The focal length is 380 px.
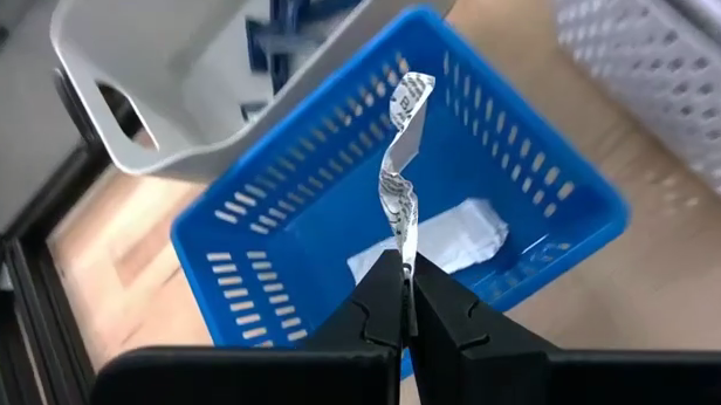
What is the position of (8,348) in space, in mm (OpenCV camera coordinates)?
(-256, 106, 275)

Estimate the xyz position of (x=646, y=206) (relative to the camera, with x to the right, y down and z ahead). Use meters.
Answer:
(0.120, 0.002, 0.156)

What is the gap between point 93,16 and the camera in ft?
0.712

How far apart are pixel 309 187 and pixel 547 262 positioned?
0.408ft

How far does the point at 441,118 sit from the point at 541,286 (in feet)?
0.345

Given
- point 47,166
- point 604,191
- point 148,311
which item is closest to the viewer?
point 604,191

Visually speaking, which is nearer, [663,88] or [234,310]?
[663,88]

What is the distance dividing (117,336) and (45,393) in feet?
0.187

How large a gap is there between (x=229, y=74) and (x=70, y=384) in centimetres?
23.1

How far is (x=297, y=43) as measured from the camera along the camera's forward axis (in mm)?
215

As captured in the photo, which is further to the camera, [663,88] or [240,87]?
[240,87]

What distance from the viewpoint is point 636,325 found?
0.149 m

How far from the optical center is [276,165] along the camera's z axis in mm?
180

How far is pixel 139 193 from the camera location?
0.278 m

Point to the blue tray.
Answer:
(548, 204)

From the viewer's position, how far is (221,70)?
262 millimetres

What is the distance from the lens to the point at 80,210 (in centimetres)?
30.0

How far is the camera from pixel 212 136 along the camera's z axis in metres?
0.254

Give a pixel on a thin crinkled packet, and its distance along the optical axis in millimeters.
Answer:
[398, 194], 104 millimeters
